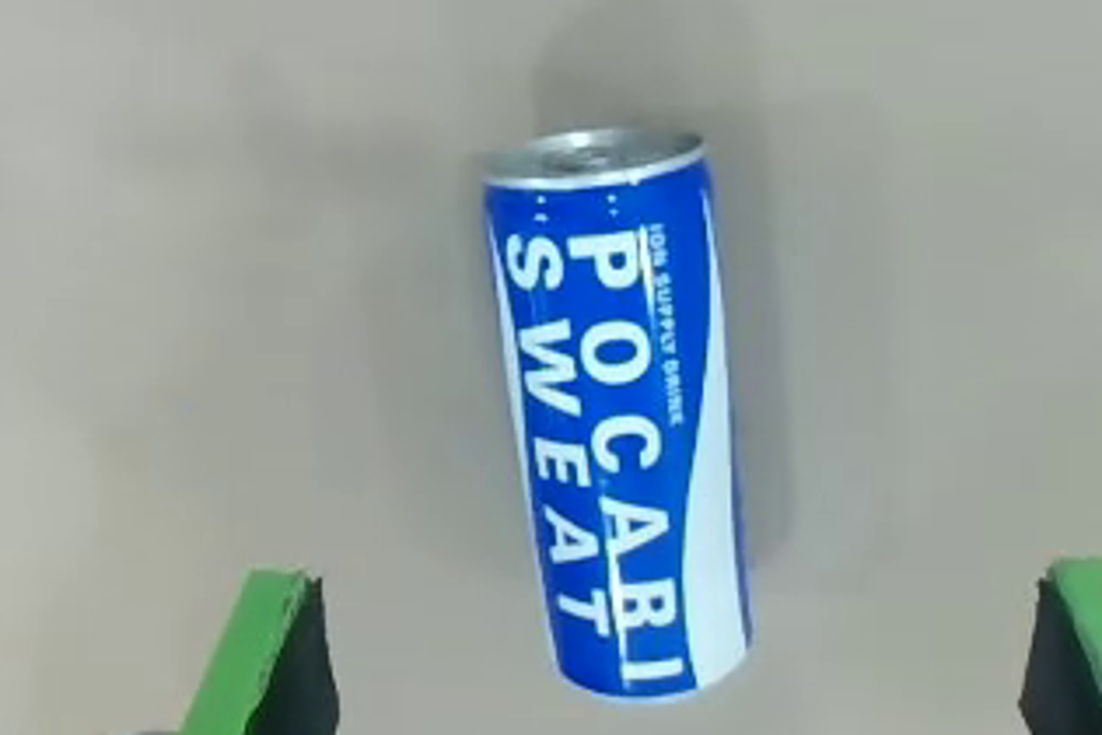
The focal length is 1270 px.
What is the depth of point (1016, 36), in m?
0.28
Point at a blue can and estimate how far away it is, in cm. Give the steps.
Position in the image: (603, 215)
Opposite edges: (516, 424), (729, 404)
Apparent size = √((729 − 516)² + (424 − 404)²) = 214 px
True size ≈ 4.7 cm
Distance from the camera = focal length × true size / apparent size = 1270 × 4.7 / 214 = 27.9 cm
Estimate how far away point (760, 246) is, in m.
0.31
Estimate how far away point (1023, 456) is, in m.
0.31
